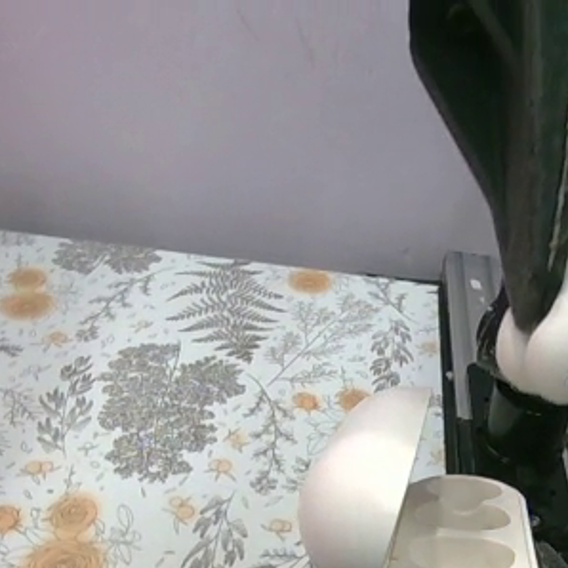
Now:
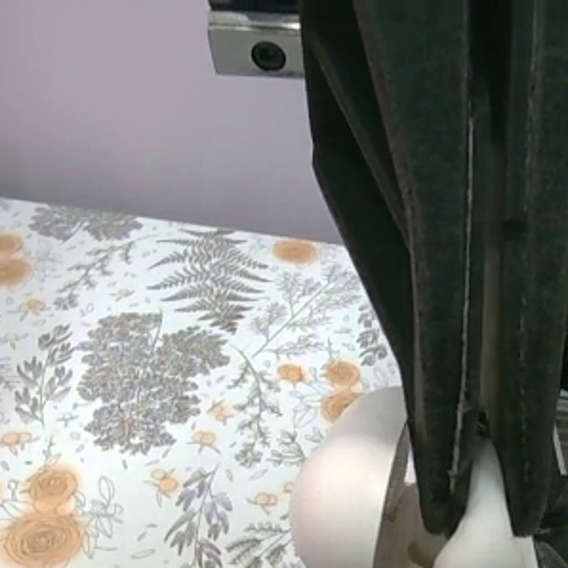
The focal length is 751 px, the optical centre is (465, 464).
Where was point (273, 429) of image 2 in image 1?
[287, 457]
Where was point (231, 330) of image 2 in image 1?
[247, 359]
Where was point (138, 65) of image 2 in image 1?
[157, 105]
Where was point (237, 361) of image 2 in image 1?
[252, 389]
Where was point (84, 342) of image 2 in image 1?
[105, 372]
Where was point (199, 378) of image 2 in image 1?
[215, 407]
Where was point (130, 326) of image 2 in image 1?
[149, 357]
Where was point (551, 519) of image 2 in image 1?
[561, 543]
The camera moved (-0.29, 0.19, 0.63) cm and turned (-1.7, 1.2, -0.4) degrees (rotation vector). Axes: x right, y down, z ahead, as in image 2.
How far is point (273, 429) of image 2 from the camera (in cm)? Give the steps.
In image 1: (287, 457)
Lens distortion: small
Without the rotation = (287, 457) rotated by (1.7, -1.2, 0.4) degrees = (270, 433)
Parallax in y = 433 − 429 = 4 px, too small to triangulate
Estimated depth ≈ 53.2 cm
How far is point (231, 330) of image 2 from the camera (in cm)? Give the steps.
In image 1: (247, 359)
Lens distortion: small
Without the rotation = (247, 359) rotated by (1.7, -1.2, 0.4) degrees = (230, 334)
Parallax in y = 334 − 330 = 4 px, too small to triangulate
Estimated depth ≈ 59.8 cm
